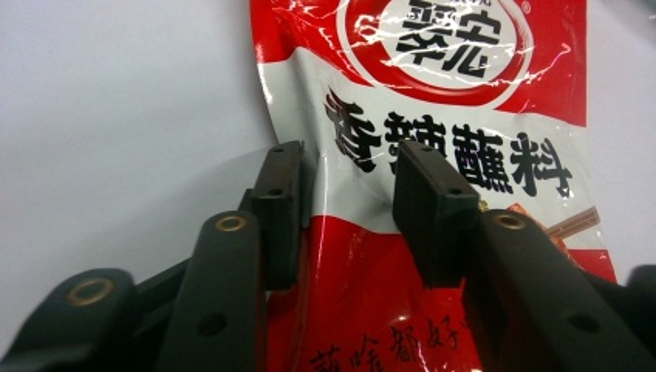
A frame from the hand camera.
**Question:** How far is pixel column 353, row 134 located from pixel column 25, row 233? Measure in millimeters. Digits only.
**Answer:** 91

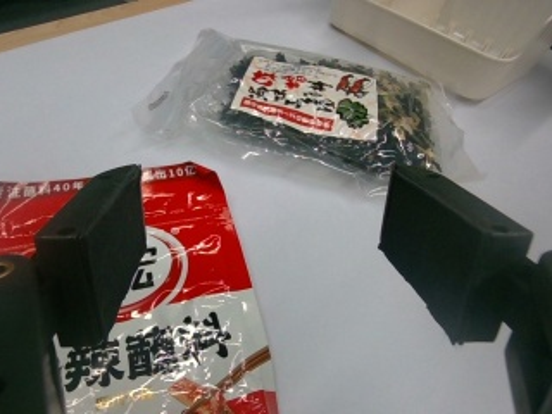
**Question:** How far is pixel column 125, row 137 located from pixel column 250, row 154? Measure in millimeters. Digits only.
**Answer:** 104

